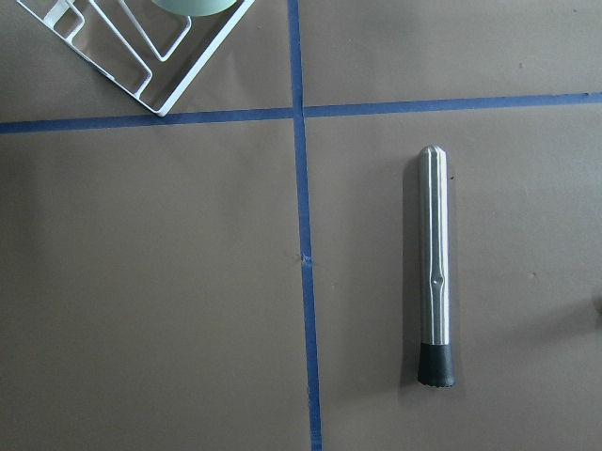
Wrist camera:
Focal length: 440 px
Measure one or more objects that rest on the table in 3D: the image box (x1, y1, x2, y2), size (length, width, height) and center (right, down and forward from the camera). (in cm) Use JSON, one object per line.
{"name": "stainless steel muddler", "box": [418, 146, 455, 387], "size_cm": [20.6, 2.7, 2.4], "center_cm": [11.6, 3.4, 38.5]}

